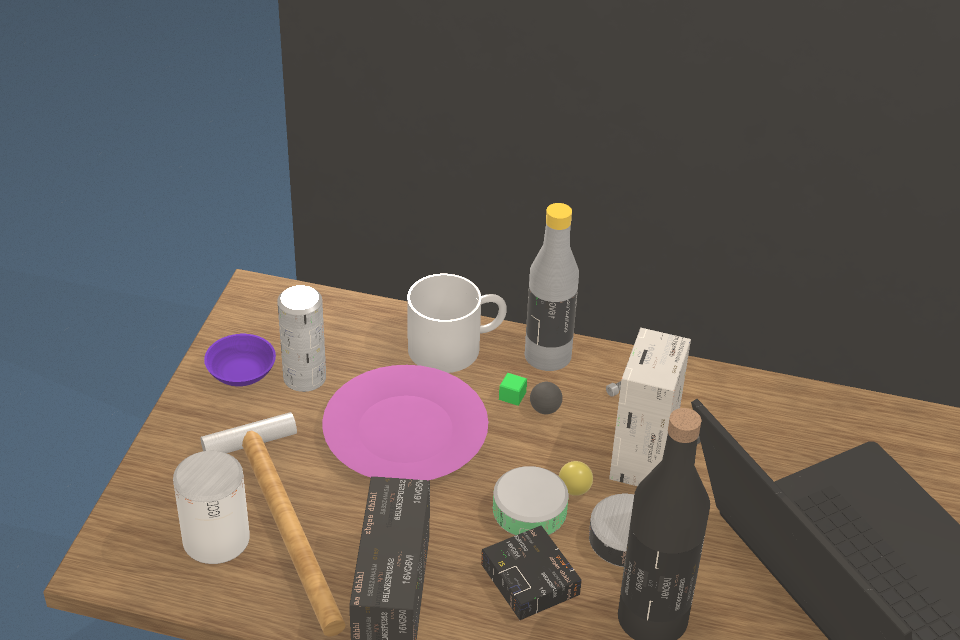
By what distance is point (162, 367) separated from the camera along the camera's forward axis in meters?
2.95

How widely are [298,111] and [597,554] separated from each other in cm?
82.2

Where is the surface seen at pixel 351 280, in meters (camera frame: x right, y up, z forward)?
(-0.197, 0.061, 2.368)

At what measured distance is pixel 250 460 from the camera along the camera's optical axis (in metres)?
1.79

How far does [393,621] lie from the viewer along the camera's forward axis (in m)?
1.56

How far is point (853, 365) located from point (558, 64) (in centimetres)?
62.4

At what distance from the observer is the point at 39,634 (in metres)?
2.47

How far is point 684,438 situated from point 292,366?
0.59 meters

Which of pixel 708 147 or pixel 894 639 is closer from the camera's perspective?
pixel 894 639

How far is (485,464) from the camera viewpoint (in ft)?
5.98

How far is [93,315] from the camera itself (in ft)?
10.01

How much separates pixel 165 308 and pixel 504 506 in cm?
151.4

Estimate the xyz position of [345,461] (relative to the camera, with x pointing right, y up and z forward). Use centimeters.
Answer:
(-15.7, -16.5, 179.8)

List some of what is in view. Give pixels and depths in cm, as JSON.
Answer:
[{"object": "bottle", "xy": [665, 538], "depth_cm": 152.0}, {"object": "bowl", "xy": [240, 359], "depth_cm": 194.0}]

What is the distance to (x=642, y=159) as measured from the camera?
6.850ft

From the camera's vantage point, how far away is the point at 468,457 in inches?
71.20

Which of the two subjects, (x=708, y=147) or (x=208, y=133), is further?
(x=208, y=133)

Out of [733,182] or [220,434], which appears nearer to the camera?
[220,434]
